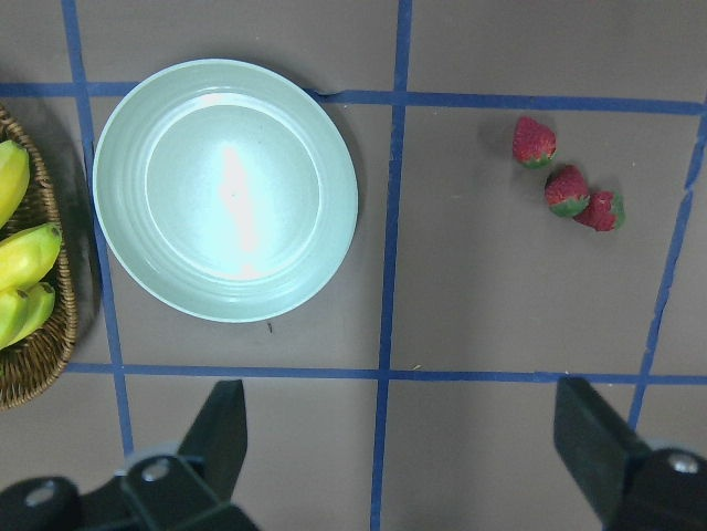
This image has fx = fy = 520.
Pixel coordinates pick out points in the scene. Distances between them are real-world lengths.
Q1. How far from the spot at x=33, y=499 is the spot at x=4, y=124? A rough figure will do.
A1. Around 352 millimeters.

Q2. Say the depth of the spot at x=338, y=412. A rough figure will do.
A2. Approximately 481 millimeters.

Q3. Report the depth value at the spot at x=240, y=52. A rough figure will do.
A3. The spot at x=240, y=52 sits about 376 millimeters away.

